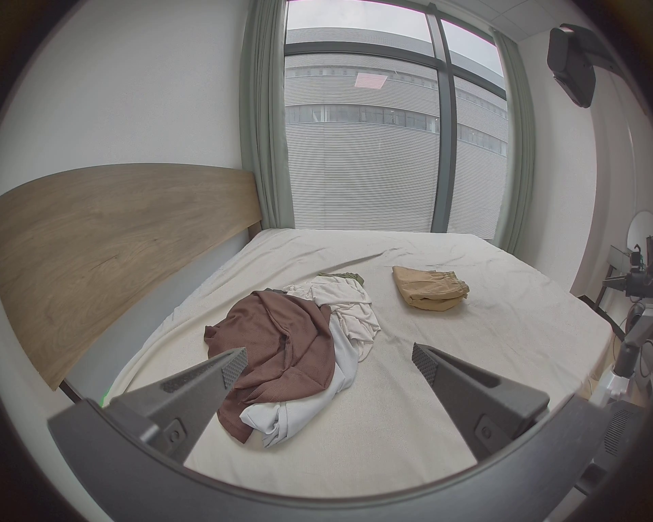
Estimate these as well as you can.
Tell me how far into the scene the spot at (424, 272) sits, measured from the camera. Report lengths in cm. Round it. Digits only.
68
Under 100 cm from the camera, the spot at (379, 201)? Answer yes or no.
No.
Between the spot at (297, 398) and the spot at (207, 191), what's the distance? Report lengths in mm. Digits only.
887
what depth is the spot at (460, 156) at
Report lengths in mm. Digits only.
1188
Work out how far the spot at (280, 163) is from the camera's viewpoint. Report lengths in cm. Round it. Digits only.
117
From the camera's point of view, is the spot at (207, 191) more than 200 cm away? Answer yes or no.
No.
